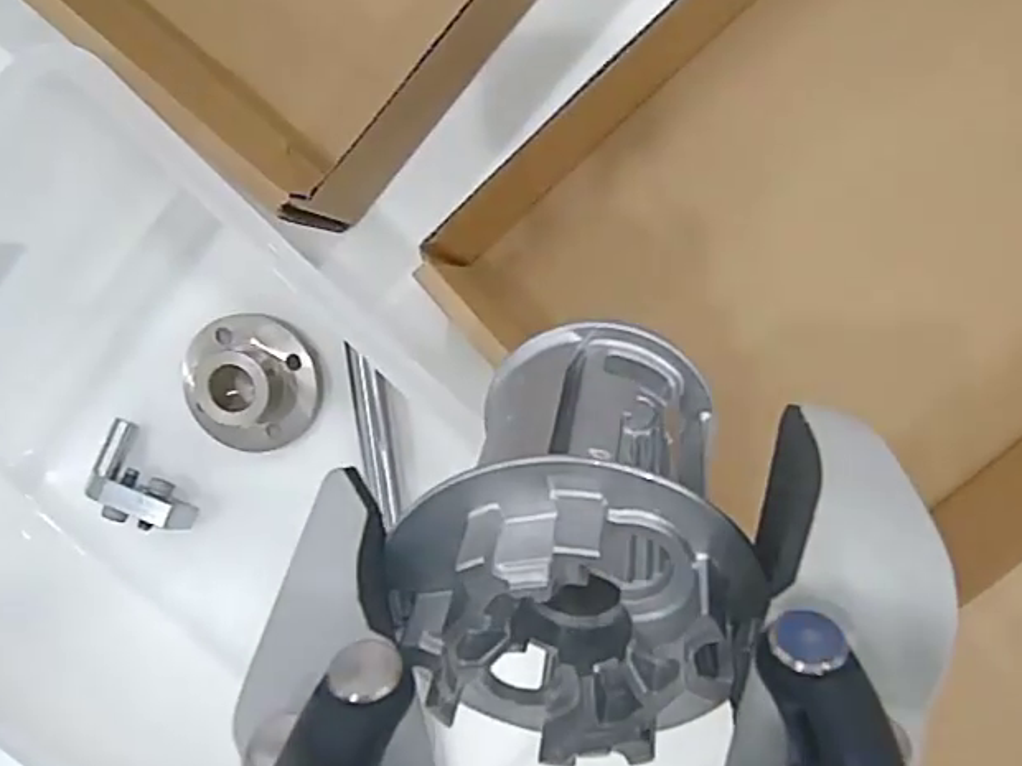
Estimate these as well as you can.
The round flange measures 5.4 centimeters across.
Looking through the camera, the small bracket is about 32.3 centimeters away.
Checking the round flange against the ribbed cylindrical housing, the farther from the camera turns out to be the round flange.
